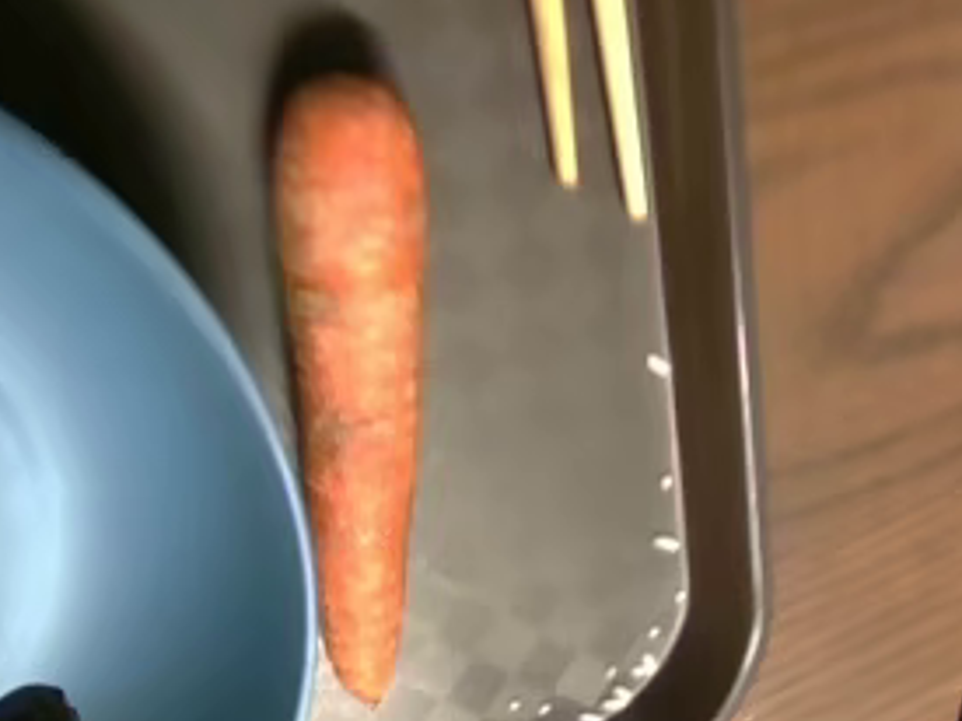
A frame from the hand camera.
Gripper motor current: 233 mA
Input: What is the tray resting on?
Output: a wooden surface
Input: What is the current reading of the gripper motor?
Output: The gripper motor current is 233 mA.
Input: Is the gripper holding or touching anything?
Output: No, the gripper doesn't appear to be holding anything.
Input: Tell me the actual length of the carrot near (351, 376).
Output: It comes to about 142 mm.
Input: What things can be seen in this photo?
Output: carrot, blue bowl, chopsticks, white grains, dark tray, wooden table
